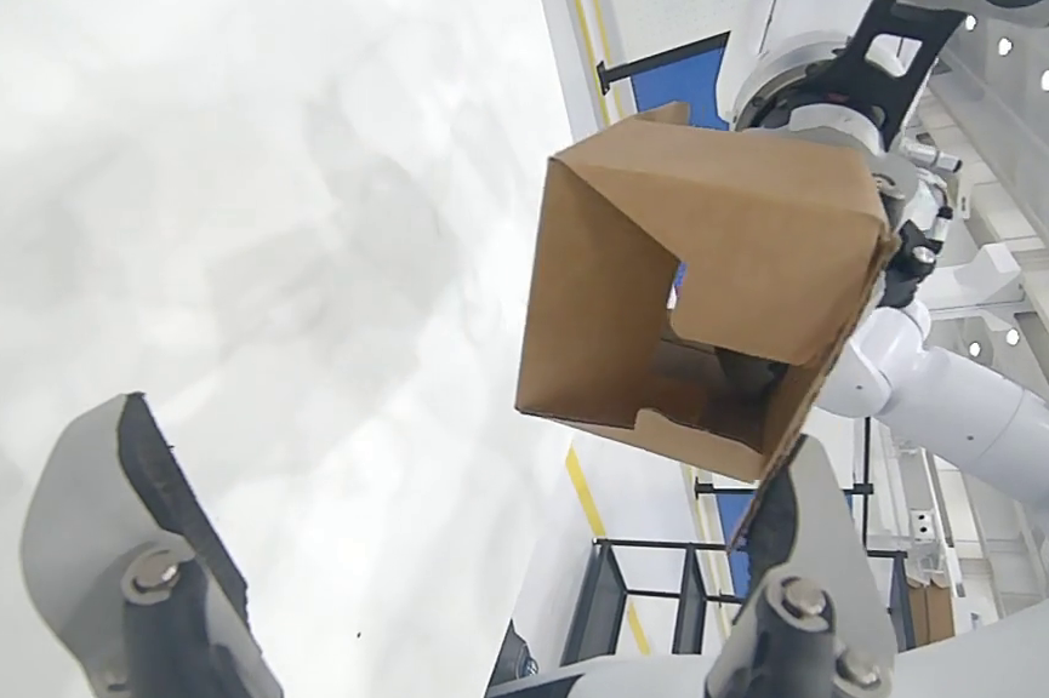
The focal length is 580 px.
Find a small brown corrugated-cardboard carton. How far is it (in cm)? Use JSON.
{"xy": [777, 230], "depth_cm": 12.8}
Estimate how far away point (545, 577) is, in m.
1.963
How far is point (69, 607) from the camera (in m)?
0.077
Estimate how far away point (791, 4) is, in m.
0.297
